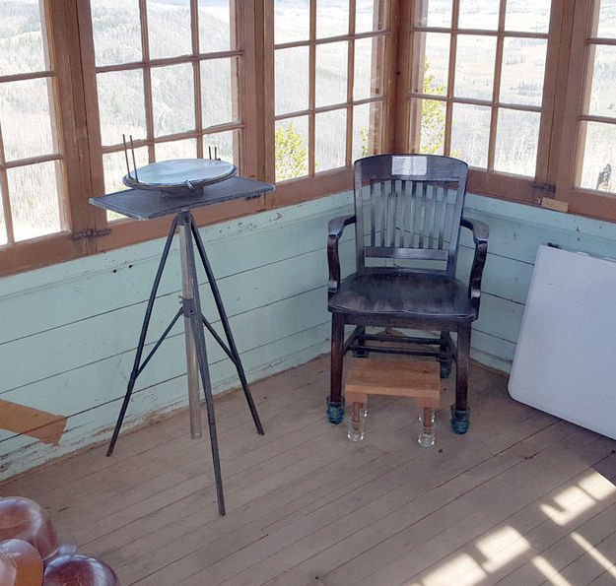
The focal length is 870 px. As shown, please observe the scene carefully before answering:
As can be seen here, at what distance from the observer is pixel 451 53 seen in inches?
157

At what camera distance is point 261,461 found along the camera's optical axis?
11.4 ft

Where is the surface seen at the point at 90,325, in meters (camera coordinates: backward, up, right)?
(-3.40, -0.13, -0.85)

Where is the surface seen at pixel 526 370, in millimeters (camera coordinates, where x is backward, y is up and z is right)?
(-3877, -345, 970)

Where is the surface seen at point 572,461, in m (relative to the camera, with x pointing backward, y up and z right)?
(-3.48, -0.67, 1.05)

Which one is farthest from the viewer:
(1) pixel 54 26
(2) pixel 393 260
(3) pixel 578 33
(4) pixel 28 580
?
(2) pixel 393 260

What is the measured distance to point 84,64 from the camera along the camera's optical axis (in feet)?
10.1

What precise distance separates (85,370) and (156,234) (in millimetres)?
606

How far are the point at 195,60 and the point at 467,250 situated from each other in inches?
63.7

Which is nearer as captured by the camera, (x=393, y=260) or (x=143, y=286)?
(x=143, y=286)

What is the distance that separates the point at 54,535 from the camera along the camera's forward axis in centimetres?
246

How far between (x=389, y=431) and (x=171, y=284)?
1106 millimetres

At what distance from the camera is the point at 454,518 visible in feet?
10.3

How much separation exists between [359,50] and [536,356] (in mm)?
1604

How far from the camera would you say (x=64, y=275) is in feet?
10.6

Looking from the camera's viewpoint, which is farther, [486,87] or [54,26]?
[486,87]

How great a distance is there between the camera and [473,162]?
13.3 ft

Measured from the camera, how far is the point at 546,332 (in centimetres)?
378

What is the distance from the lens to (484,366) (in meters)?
4.28

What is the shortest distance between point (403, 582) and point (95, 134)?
189cm

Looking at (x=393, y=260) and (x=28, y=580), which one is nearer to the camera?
(x=28, y=580)

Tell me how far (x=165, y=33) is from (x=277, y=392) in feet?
5.44

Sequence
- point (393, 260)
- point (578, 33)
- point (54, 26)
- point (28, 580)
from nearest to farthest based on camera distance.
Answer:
point (28, 580) → point (54, 26) → point (578, 33) → point (393, 260)
